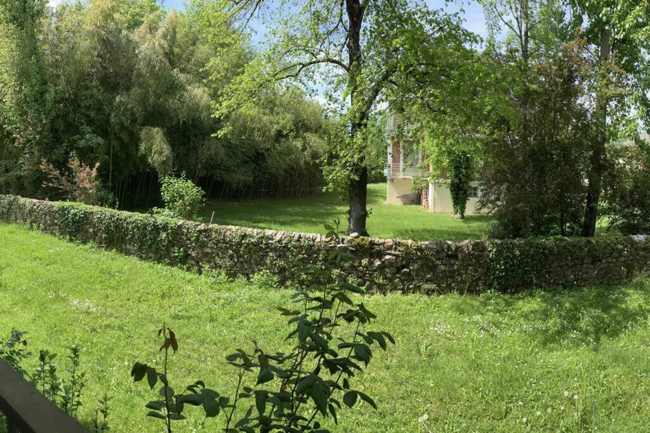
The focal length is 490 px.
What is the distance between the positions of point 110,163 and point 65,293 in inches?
502

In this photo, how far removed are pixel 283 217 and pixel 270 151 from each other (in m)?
10.3

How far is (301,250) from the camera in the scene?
9641 millimetres

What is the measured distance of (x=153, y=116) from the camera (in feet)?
71.2

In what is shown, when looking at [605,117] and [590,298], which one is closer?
[590,298]

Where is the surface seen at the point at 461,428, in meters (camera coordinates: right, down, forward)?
(1.38, 2.15, 4.93)

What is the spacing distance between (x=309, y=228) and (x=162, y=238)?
9.02 metres

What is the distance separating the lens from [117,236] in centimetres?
1238

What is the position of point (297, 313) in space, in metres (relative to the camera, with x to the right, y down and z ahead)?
(-0.13, 0.44, 2.21)

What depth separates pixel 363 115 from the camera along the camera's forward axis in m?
12.5

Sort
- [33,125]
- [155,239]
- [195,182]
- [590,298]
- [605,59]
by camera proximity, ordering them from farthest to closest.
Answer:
[195,182], [33,125], [605,59], [155,239], [590,298]

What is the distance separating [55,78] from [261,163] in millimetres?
16892

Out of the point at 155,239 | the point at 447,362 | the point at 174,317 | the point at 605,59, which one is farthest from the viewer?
the point at 605,59

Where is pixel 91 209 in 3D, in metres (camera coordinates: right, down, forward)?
(-6.37, -0.19, 13.27)

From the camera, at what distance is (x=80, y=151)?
1914cm

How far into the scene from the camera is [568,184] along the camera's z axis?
12867 millimetres

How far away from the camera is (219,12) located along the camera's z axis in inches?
531

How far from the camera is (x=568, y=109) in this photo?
1270cm

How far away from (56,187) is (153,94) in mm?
5568

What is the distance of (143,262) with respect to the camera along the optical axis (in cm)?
1142

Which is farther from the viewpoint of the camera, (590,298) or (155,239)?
(155,239)

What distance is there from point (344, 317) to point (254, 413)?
2.91 meters

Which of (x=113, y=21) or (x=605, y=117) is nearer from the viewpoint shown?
(x=605, y=117)
